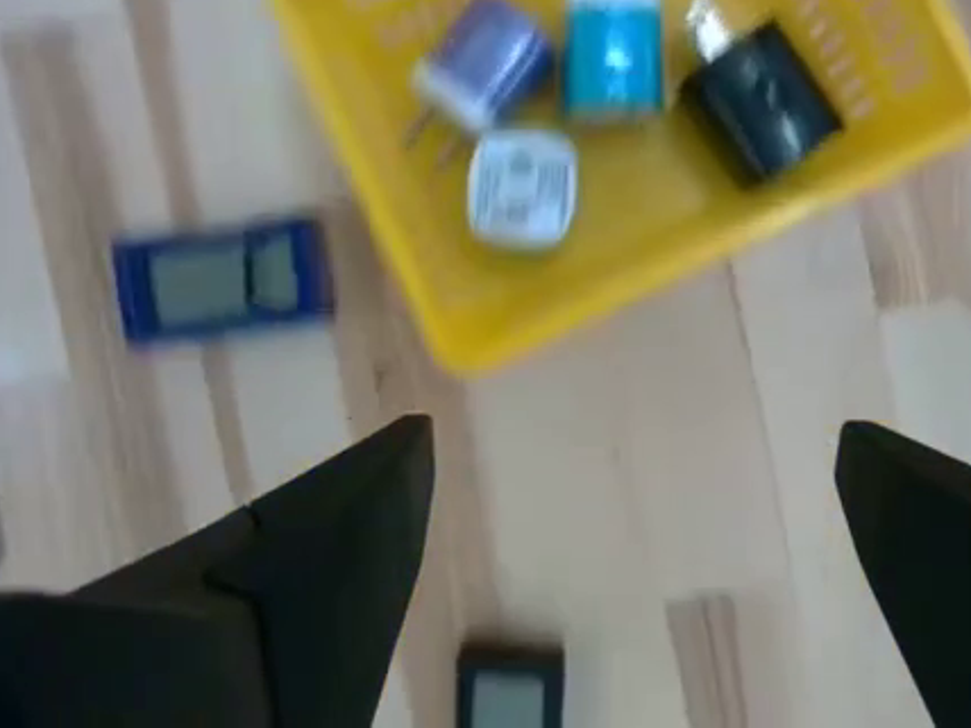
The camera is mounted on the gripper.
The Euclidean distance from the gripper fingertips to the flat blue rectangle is 17.8 centimetres.
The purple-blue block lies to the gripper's left.
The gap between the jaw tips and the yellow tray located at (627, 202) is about 14.3 centimetres.
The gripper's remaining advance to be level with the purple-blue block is 12.9 centimetres.
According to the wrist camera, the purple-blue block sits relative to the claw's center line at 5.2 centimetres up.
